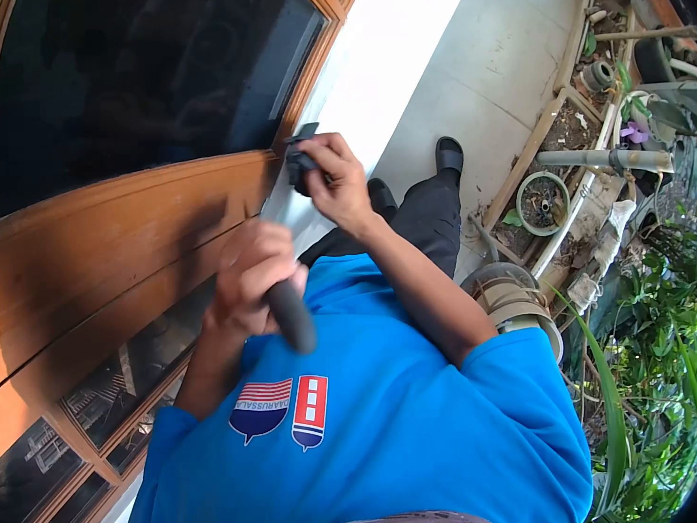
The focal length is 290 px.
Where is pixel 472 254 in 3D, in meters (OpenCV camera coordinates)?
(0.562, -0.030, 1.220)

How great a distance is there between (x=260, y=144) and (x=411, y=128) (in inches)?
31.61

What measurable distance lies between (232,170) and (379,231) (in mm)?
194

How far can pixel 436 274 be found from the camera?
1.193 ft

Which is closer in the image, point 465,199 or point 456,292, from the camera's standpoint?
point 456,292

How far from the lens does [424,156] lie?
1.05 m

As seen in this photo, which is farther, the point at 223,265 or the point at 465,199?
the point at 465,199

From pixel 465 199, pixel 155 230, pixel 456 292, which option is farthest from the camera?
pixel 465 199

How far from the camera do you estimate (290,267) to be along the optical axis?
0.20m

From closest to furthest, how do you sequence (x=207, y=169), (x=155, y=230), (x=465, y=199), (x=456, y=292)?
(x=155, y=230)
(x=207, y=169)
(x=456, y=292)
(x=465, y=199)

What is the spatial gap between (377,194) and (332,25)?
2.814 feet

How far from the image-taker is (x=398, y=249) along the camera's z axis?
36.6 cm

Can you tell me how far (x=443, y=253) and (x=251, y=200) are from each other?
1.135 feet

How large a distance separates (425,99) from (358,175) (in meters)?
0.90

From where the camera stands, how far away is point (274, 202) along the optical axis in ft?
1.51

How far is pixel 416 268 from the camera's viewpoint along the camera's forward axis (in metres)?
0.36

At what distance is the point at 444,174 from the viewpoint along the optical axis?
1.03 metres

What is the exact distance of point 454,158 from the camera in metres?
1.02

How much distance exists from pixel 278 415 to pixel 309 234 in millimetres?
639

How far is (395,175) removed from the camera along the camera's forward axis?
3.579ft

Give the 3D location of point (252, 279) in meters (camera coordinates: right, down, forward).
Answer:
(-0.064, 0.012, 0.186)

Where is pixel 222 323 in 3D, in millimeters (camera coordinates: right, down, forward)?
(-124, 64, 265)
